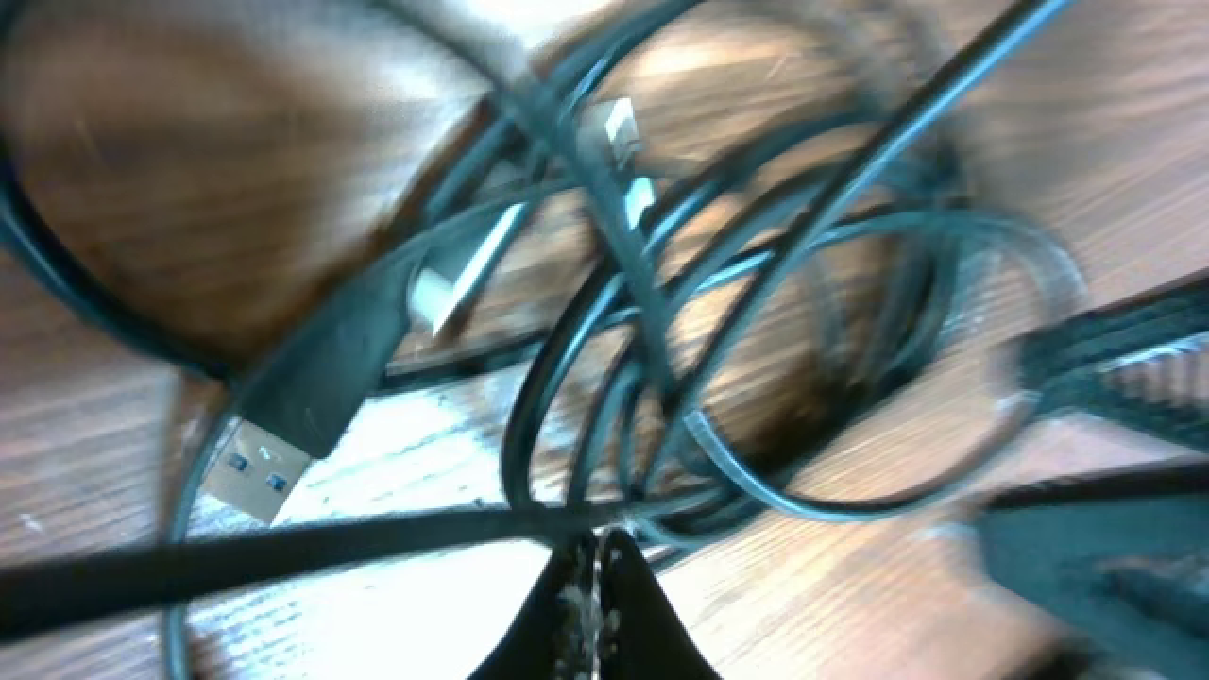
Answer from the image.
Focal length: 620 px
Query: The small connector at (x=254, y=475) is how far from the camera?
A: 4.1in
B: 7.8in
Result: A: 4.1in
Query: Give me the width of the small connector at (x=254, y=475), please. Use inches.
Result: 0.5in
